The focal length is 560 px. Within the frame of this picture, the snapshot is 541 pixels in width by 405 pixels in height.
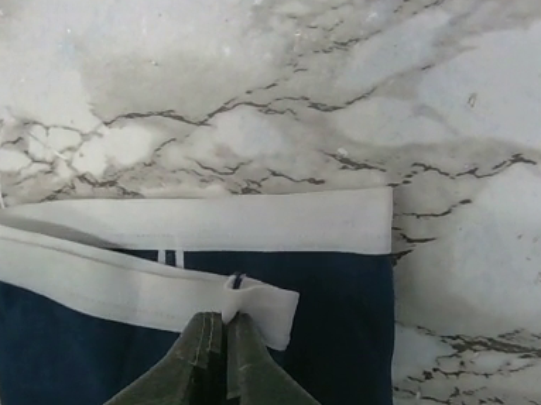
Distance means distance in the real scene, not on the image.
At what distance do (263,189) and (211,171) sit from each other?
0.057 ft

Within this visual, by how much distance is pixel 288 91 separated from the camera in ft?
0.504

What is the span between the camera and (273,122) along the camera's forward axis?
0.515 feet

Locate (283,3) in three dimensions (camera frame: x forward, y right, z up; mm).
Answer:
(150, 3, 52)

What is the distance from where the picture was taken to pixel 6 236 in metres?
0.197

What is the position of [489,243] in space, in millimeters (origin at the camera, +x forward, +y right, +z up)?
(141, 55, -10)

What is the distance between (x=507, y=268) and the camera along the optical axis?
141 millimetres

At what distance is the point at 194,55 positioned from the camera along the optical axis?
162mm

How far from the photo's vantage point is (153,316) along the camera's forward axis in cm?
18.1

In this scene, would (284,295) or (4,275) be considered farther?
(4,275)

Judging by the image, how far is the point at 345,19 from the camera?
145mm

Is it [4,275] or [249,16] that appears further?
[4,275]

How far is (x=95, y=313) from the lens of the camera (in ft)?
0.624

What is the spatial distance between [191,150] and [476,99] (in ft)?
0.262

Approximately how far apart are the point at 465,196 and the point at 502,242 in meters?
0.015

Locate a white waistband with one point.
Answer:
(270, 311)

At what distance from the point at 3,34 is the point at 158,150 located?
0.069 m

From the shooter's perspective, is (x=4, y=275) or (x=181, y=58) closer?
(x=181, y=58)
